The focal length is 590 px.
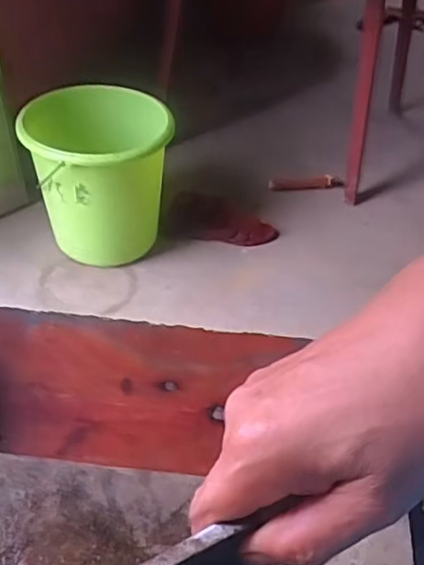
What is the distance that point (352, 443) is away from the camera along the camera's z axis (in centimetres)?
18.8

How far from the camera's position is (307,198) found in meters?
1.789

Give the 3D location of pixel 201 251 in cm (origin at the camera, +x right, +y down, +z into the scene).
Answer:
(-2.9, -6.7, 159.4)

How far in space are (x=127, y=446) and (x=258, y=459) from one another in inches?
7.93

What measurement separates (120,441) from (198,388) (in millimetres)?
71

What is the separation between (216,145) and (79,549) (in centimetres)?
177.5

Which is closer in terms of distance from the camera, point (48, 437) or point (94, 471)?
point (94, 471)

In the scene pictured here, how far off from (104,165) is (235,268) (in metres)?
0.410

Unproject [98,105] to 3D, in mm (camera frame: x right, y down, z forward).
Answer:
(-267, -393, 1494)

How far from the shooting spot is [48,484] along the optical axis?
332 millimetres

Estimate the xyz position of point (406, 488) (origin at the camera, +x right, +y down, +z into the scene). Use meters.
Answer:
(0.065, 0.069, 0.189)

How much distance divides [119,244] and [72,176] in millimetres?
221

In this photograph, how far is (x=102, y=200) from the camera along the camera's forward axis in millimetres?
1365

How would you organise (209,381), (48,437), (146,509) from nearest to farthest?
(146,509) → (48,437) → (209,381)

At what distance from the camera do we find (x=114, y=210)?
1.397 metres

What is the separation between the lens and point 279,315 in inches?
56.34

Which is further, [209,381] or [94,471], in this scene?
[209,381]

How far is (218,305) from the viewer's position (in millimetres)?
1428

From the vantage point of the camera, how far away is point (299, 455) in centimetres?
19.1

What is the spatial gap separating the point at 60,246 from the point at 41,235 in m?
0.102

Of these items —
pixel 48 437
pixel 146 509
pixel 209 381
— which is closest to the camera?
pixel 146 509

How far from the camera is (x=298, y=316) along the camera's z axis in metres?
1.430
